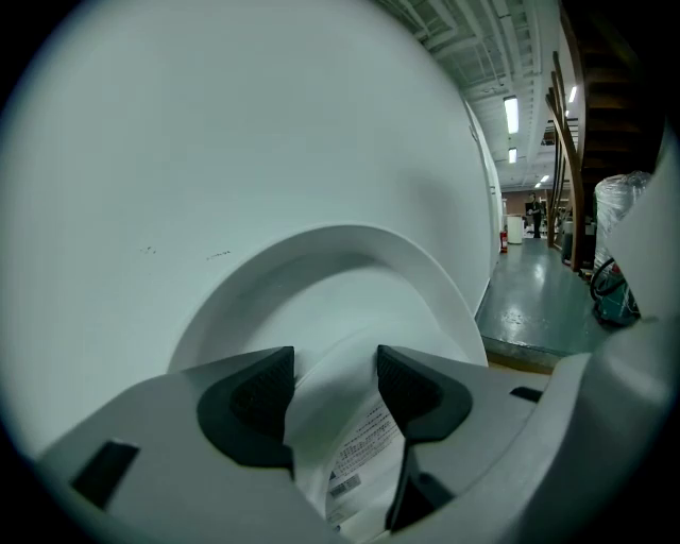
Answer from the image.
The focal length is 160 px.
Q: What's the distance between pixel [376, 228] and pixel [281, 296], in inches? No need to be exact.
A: roughly 4 in
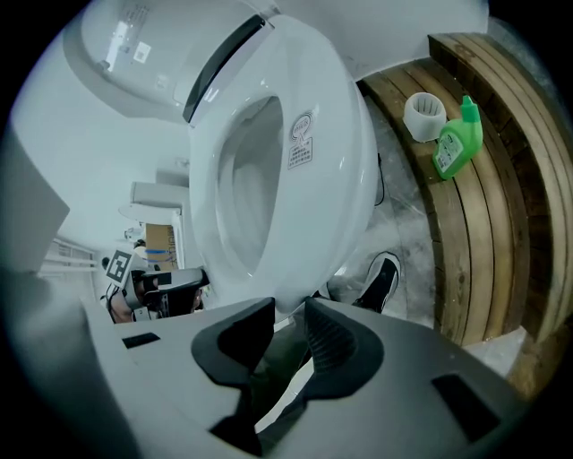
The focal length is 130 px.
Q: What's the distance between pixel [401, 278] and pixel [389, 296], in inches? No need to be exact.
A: roughly 3 in
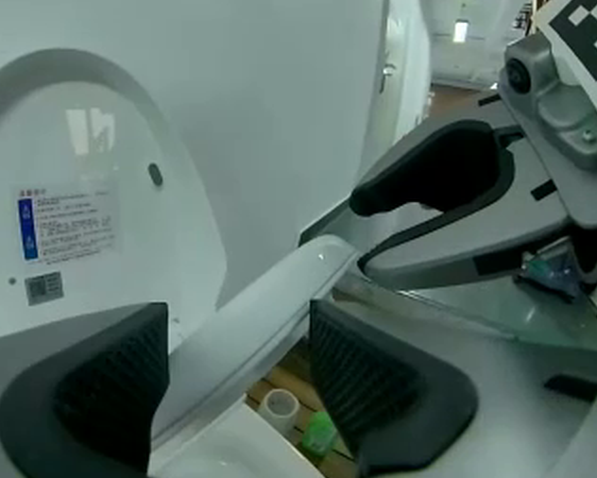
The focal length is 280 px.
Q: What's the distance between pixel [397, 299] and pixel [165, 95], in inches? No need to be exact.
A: roughly 45 in
